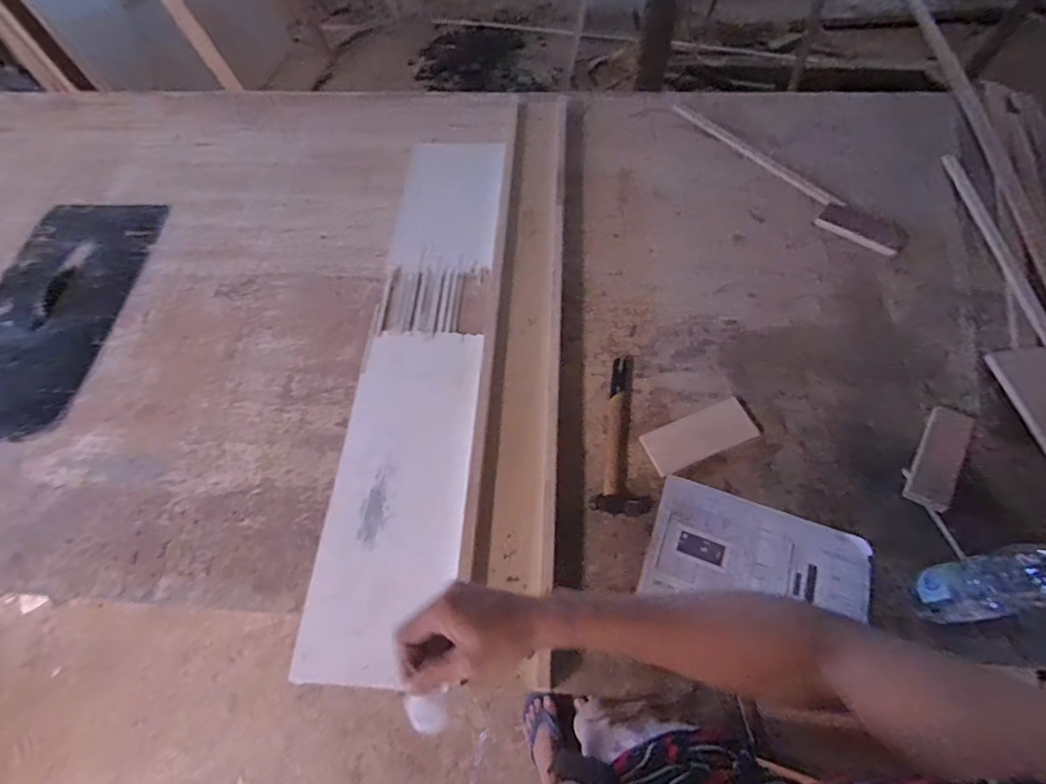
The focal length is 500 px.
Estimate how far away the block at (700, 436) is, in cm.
82.1
